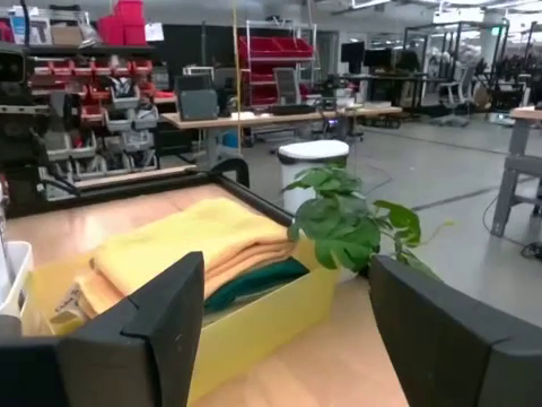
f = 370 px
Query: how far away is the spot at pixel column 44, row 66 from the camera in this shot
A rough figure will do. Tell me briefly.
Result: Depth: 206cm.
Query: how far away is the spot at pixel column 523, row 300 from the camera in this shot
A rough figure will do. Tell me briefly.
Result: Depth: 183cm.
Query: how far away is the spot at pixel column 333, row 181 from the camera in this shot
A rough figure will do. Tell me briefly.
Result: Depth: 38cm.
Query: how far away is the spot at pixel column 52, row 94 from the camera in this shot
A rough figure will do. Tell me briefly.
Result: Depth: 52cm.
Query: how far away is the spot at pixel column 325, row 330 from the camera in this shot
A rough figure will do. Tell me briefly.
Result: Depth: 35cm.
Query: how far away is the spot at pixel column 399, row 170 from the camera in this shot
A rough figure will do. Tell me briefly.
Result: Depth: 409cm.
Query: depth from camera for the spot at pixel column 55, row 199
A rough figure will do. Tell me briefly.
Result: 66cm or so.
